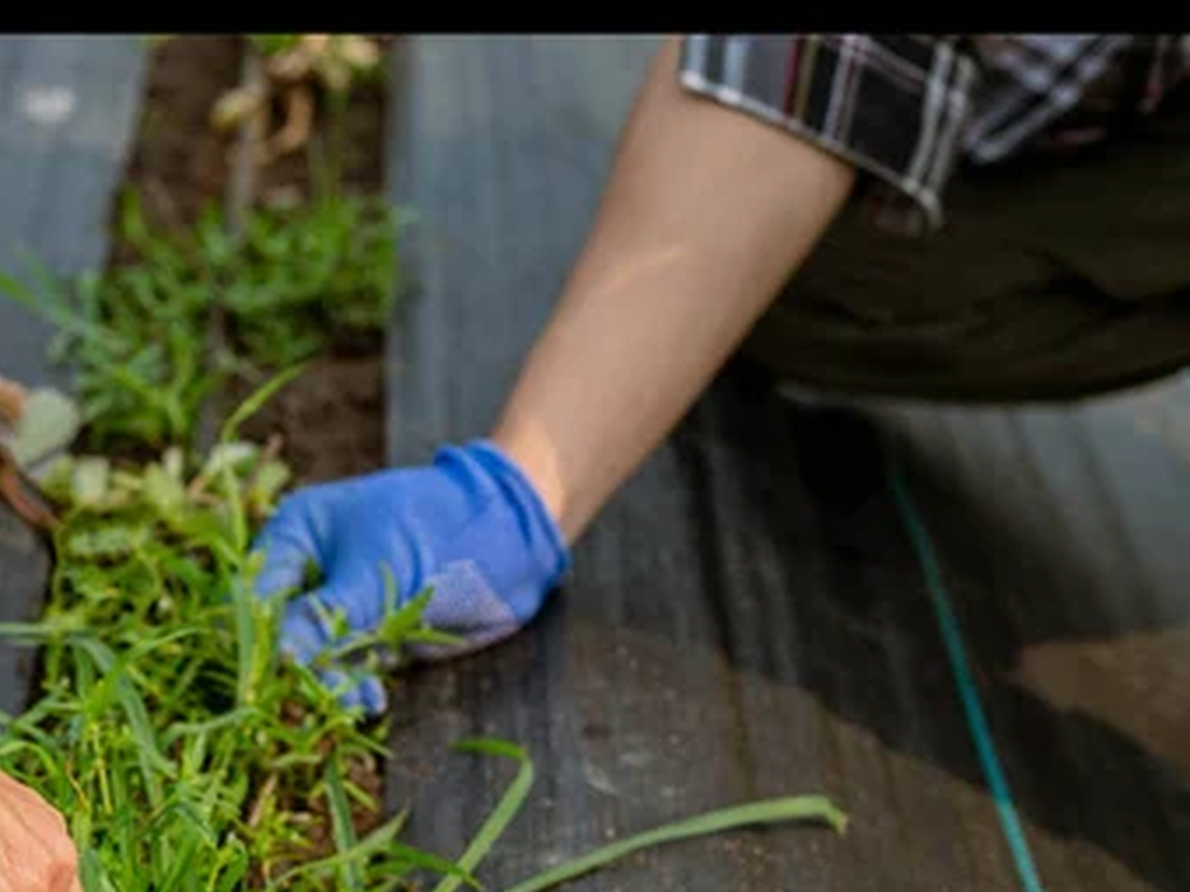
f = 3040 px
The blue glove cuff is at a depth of one hundred twenty-seven centimetres.
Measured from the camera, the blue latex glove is one hundred twenty-six centimetres away.
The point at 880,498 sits one hundred forty-two centimetres from the camera.
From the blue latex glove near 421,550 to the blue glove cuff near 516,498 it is five centimetres.
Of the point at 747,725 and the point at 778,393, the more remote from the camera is the point at 778,393.
